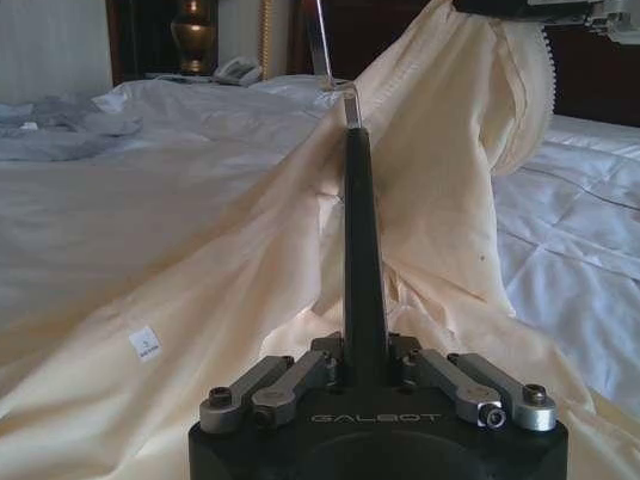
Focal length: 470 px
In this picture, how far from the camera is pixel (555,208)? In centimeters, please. Estimated at 70.0 cm.
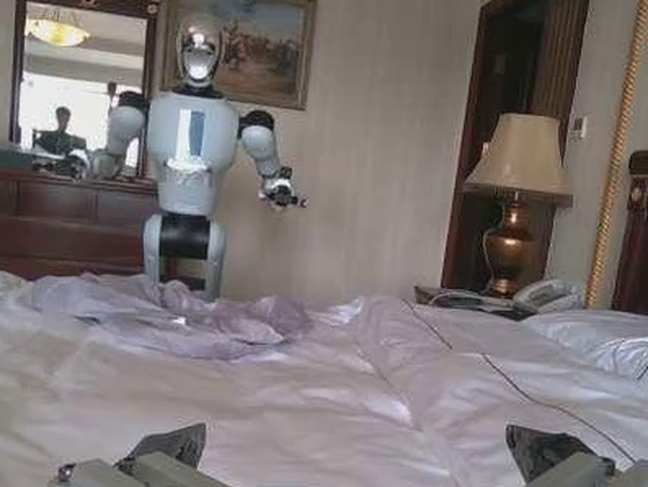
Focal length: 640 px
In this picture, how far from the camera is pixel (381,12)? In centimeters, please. Estimated at 371.7 cm.
